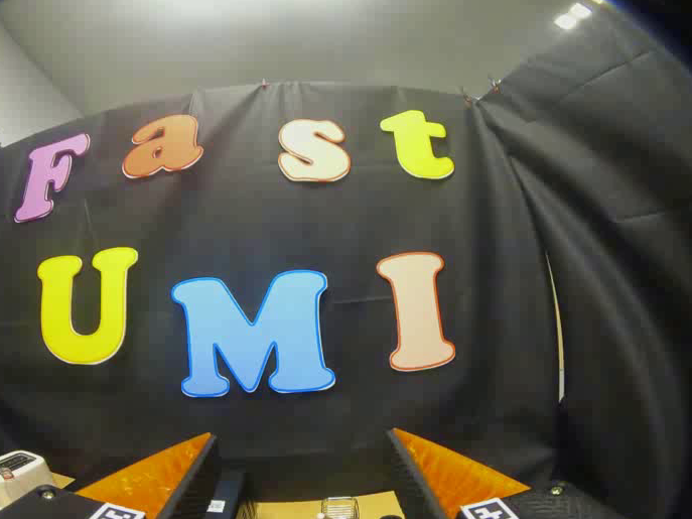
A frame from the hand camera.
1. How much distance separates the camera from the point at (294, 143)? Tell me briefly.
About 837 mm from the camera.
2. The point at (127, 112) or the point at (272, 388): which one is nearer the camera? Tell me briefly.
Should be the point at (272, 388).
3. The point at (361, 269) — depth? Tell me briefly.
It's 754 mm away.
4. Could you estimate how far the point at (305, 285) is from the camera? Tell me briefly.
About 715 mm from the camera.
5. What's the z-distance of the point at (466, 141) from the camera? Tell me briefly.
The point at (466, 141) sits about 952 mm away.
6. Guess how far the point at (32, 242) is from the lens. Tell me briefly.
Roughly 583 mm.
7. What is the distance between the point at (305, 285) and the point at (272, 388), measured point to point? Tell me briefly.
272 mm or so.
